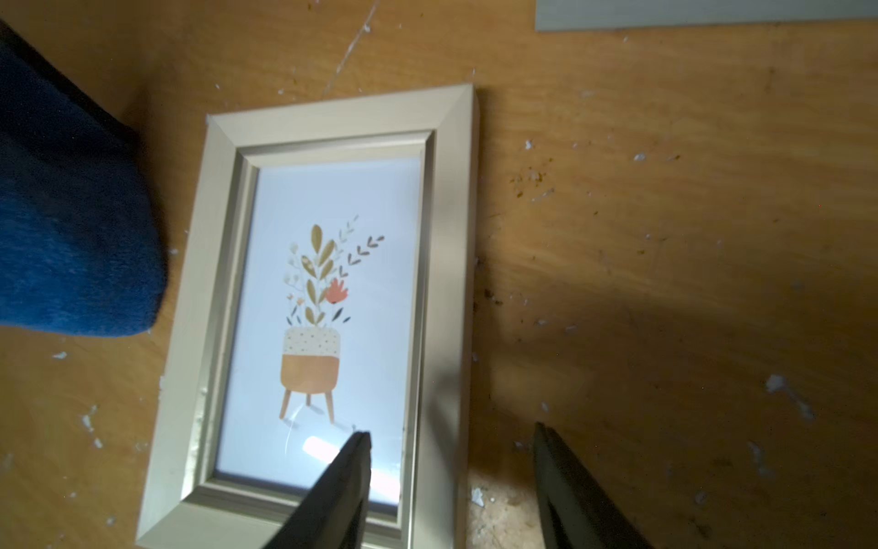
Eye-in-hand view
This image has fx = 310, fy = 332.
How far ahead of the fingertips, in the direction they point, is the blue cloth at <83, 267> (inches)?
About 2.7 in
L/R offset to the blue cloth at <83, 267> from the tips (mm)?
Left: 171 mm
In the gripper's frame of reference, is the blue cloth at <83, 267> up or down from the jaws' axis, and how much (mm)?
Up: 24 mm
